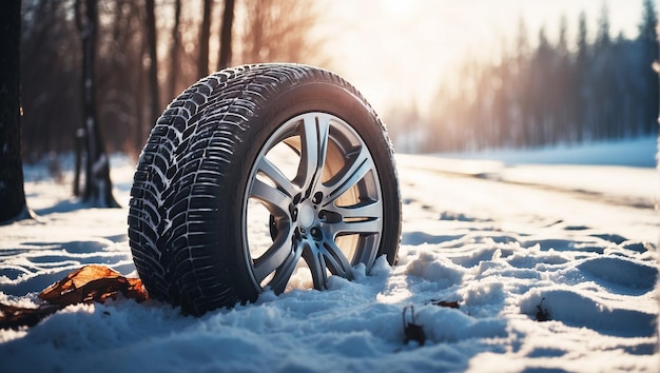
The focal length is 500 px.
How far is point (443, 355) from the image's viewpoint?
67.7 inches

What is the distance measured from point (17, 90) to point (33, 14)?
26.6 meters

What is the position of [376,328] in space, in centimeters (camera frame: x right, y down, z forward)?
(18, 56, 197)

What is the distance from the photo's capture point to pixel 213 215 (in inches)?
83.6

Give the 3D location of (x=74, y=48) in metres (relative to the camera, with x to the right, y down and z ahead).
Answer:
(-14.24, -7.66, 27.84)

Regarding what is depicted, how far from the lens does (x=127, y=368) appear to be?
162 cm

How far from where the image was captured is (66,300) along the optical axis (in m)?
2.35

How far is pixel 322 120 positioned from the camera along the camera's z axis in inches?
107

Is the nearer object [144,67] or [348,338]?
[348,338]

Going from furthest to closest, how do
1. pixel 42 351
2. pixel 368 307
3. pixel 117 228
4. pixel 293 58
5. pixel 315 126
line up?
pixel 293 58 > pixel 117 228 > pixel 315 126 > pixel 368 307 > pixel 42 351

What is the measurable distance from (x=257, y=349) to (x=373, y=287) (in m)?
1.04

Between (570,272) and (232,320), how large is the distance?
2022mm

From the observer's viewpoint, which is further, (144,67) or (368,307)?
(144,67)

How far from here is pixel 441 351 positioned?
1.74 metres

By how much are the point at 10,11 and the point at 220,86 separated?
14.5 ft

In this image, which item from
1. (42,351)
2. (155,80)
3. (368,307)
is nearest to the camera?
(42,351)

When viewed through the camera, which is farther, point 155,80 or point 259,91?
point 155,80

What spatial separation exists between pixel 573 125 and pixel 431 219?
76528 millimetres

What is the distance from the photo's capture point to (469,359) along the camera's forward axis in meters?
1.69

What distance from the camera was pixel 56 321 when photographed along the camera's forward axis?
1920 mm

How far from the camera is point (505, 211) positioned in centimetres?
687

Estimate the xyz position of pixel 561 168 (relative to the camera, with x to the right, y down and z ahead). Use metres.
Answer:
(12.48, -0.99, 26.95)

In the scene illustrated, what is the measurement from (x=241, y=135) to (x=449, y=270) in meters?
1.41
